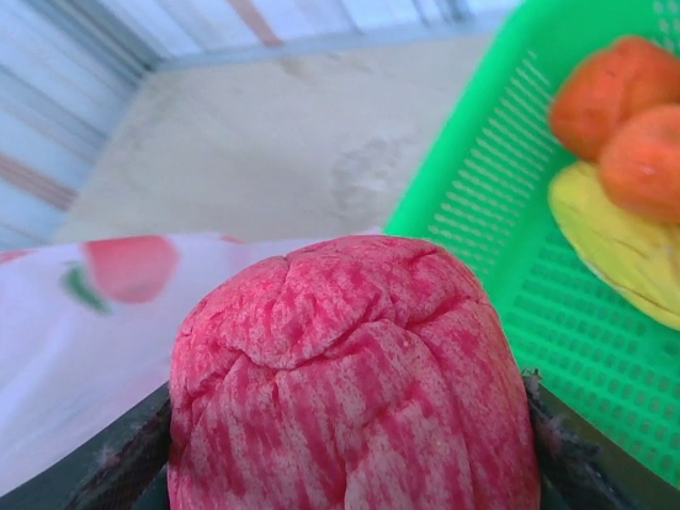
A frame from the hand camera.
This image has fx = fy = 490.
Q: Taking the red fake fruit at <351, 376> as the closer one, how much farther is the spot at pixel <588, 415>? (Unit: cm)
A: 18.9 cm
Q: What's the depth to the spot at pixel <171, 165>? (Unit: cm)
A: 59.8 cm
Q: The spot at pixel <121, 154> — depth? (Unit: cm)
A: 68.2 cm
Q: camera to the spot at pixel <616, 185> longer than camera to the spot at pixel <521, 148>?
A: nope
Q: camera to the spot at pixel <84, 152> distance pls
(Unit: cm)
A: 77.0 cm
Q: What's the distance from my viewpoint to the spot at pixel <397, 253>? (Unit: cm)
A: 8.9 cm
